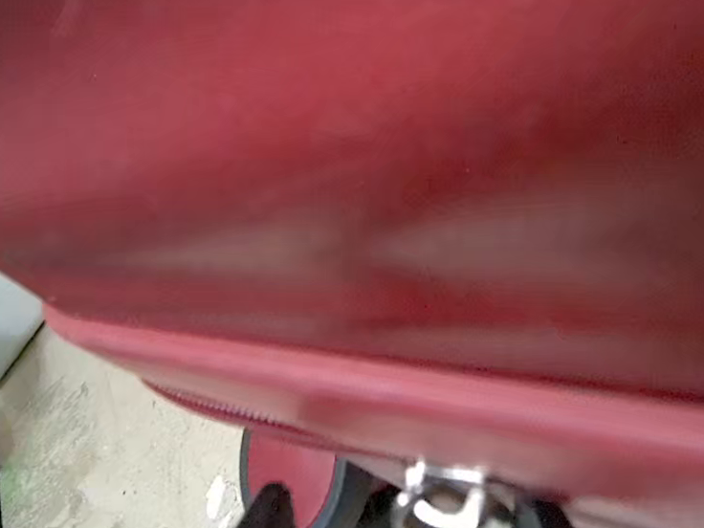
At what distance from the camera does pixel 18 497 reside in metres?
0.459

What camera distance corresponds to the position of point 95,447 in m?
0.423

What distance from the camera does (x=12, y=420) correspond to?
1.731ft

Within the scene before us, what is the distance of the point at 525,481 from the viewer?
0.301 feet
